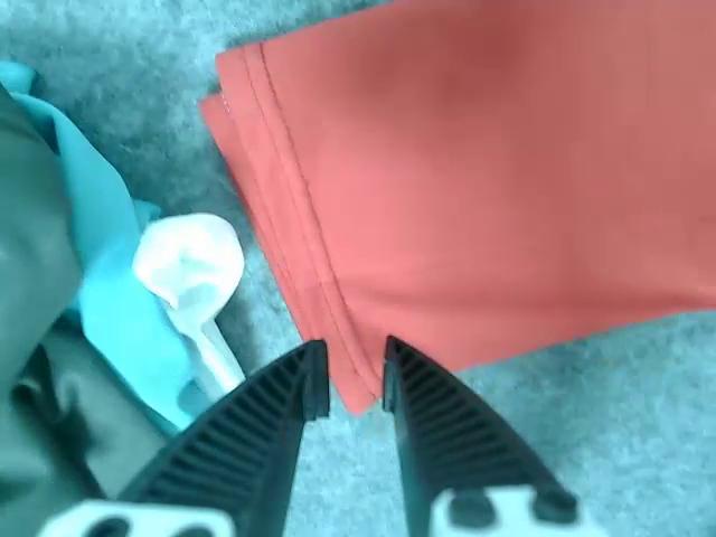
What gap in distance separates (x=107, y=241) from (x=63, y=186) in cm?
2.1

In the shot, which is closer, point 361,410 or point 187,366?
point 187,366

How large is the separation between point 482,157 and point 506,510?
0.156 meters

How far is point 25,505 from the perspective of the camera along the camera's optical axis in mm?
158

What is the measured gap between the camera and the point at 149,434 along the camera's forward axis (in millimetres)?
175

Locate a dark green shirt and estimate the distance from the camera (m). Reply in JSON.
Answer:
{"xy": [35, 280], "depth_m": 0.135}

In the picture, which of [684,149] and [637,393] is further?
[637,393]

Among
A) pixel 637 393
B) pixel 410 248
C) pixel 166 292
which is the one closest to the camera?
pixel 166 292

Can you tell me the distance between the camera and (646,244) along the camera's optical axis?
0.704 ft

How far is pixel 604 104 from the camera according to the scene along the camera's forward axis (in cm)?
19.7

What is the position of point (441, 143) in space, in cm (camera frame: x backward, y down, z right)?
(-20.2, -5.1, 3.4)

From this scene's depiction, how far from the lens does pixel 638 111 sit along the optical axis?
19.8 centimetres

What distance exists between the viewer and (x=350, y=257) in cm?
21.4

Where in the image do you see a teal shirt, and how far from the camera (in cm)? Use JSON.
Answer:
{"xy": [112, 303], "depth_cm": 16.3}

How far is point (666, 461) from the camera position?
249mm

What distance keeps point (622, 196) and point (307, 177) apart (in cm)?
13.0

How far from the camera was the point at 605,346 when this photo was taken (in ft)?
0.755

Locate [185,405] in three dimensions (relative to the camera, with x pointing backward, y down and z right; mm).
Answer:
(-184, 49, -62)

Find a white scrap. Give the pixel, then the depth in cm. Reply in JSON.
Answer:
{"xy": [190, 263], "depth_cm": 18.5}

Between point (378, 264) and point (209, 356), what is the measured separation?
78 millimetres

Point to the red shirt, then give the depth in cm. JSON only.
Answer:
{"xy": [482, 169], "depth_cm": 20.6}
